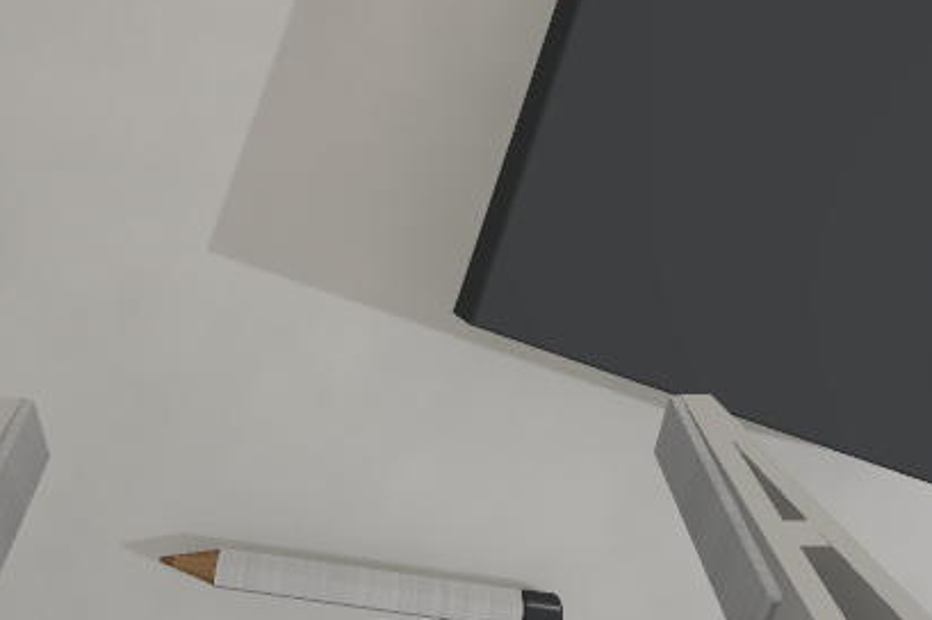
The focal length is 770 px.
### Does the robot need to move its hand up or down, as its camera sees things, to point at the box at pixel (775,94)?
up

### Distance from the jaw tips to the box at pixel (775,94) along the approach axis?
8.4 centimeters

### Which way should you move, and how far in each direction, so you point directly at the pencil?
right by 0.5 centimeters and down by 9.7 centimeters

